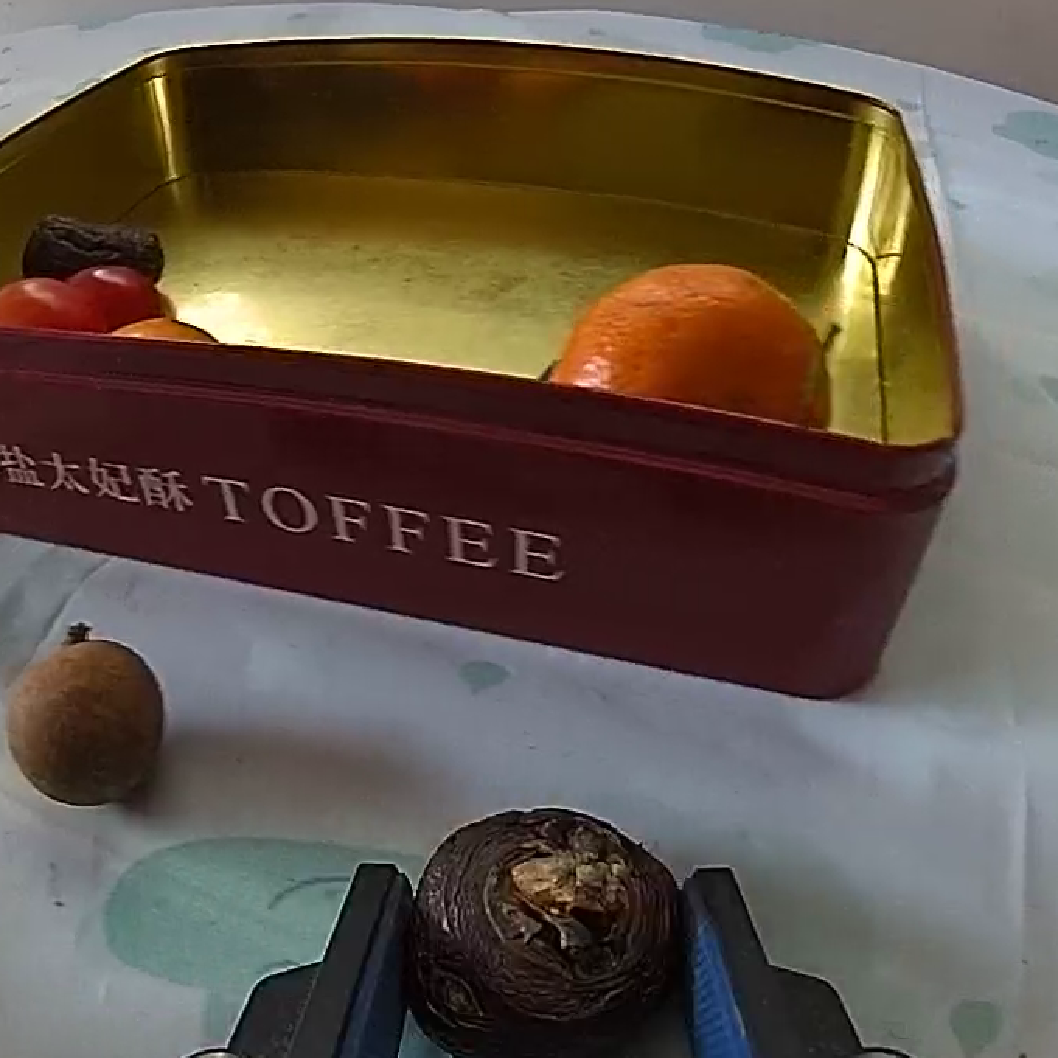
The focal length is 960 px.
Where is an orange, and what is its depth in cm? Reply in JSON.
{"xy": [707, 337], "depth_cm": 12.5}
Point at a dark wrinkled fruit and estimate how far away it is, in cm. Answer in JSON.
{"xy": [544, 926], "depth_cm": 10.7}
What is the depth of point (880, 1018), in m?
0.12
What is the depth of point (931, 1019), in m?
0.12
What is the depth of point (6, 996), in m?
0.12
